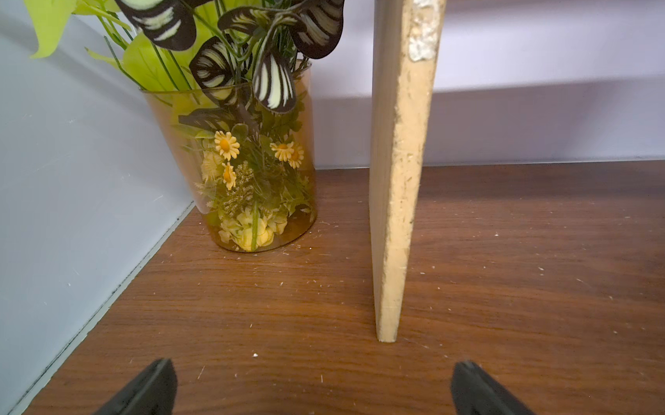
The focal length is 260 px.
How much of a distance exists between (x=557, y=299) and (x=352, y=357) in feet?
0.607

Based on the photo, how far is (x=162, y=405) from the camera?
80 mm

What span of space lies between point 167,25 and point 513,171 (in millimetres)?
453

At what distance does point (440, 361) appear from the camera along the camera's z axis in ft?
0.636

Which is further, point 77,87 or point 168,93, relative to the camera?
point 77,87

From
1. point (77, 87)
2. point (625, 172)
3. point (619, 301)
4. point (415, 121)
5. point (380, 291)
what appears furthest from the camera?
point (625, 172)

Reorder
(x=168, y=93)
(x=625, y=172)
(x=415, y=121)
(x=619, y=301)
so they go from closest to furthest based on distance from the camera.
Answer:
(x=415, y=121)
(x=168, y=93)
(x=619, y=301)
(x=625, y=172)

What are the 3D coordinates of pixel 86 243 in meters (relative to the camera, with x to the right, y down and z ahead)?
(-0.262, 0.036, 0.266)

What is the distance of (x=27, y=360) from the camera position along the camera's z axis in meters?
0.208

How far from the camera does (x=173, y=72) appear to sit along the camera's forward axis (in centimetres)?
20.8

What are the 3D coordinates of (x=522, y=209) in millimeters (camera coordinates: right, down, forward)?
(233, 3, 335)

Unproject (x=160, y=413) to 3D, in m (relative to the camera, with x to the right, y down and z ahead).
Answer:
(-0.056, 0.062, 0.080)

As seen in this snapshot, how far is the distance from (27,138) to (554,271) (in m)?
0.498

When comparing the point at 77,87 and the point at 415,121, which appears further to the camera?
the point at 77,87

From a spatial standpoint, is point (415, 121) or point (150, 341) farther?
point (150, 341)

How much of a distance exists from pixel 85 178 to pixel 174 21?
23.7cm

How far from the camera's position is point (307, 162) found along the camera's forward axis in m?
0.295

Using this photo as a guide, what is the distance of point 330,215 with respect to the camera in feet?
1.129

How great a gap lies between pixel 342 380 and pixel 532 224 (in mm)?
275

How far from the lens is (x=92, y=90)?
0.283 m

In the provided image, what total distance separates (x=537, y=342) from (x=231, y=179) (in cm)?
28.5

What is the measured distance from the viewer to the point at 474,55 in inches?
15.44

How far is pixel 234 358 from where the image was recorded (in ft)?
0.662
